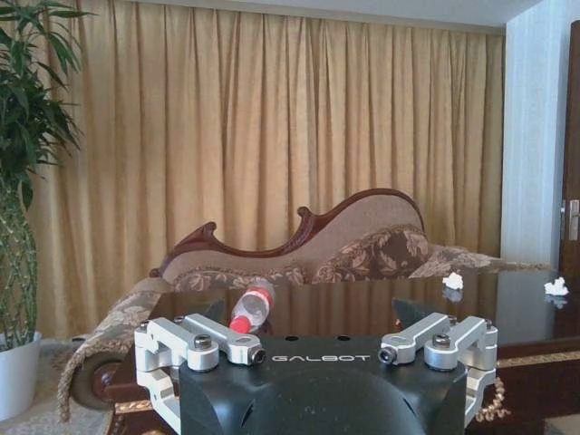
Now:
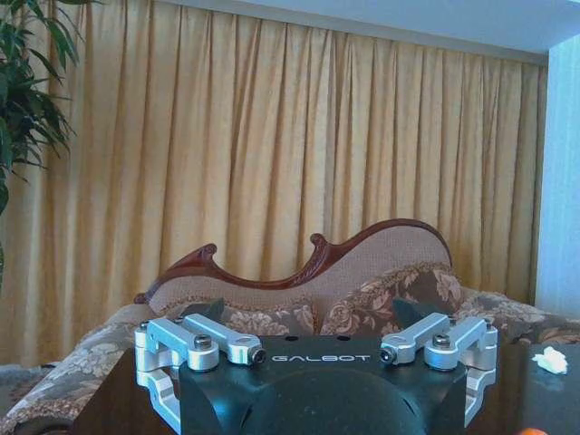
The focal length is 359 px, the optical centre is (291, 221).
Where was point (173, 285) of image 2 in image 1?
[181, 259]
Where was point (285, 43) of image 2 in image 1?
[264, 33]
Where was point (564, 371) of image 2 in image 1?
[460, 286]
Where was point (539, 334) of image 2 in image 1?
[486, 275]
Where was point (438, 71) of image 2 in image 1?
[407, 48]
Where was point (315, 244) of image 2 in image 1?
[302, 216]
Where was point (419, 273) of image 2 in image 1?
[391, 234]
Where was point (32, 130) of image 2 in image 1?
[44, 134]
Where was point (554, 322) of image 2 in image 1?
[497, 265]
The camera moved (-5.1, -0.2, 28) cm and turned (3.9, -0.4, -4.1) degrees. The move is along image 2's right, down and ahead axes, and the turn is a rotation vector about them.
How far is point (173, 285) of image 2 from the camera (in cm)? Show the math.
Same point in image 1: (181, 259)
Lens distortion: small
Corrected for the turn = (181, 259) rotated by (-3.9, 0.4, 4.1) degrees = (179, 276)
Shift in y = 276 − 285 = -9 px, too small to triangulate
Estimated depth ≈ 172.4 cm
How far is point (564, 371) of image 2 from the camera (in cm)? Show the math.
Same point in image 1: (460, 286)
Lens distortion: small
Corrected for the turn = (460, 286) rotated by (-3.9, 0.4, 4.1) degrees = (460, 324)
Shift in x = 460 − 564 = -104 px
Pixels from centre = 460 − 291 = 169 px
Depth = (focal length × move right − pixels from centre × move ahead) / shift = (359 × (-5.1) − 169 × 28) / (-104) = (-1830.9 − 4732) / (-104) = -6562.9 / (-104) = 63.1 cm
